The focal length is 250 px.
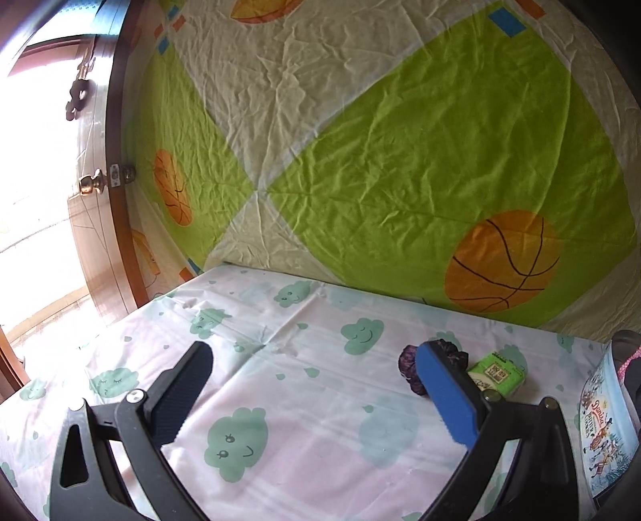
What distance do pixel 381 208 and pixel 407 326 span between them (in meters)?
0.142

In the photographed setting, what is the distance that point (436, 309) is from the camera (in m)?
0.290

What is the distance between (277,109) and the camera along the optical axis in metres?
0.245

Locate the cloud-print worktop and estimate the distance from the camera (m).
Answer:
[280, 437], 0.152 m

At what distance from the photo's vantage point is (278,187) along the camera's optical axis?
0.965 ft

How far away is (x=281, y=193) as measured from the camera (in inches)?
11.67

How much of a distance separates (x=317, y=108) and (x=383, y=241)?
0.554 ft

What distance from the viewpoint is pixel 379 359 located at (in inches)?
9.03

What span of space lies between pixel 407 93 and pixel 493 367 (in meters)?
0.273

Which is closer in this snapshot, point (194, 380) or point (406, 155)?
point (194, 380)

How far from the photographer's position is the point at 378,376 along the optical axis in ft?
0.686

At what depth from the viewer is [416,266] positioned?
0.871 ft

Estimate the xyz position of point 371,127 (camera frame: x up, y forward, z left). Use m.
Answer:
(0.150, 0.213, -0.060)

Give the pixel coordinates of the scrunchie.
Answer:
[448, 354]

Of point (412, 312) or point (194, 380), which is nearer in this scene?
point (194, 380)

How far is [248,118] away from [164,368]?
31.4cm

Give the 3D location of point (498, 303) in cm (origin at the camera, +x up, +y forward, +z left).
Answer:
(-3.8, 24.5, -23.6)

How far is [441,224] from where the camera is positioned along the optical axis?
22.7cm

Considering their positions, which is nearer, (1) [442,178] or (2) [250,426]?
(2) [250,426]
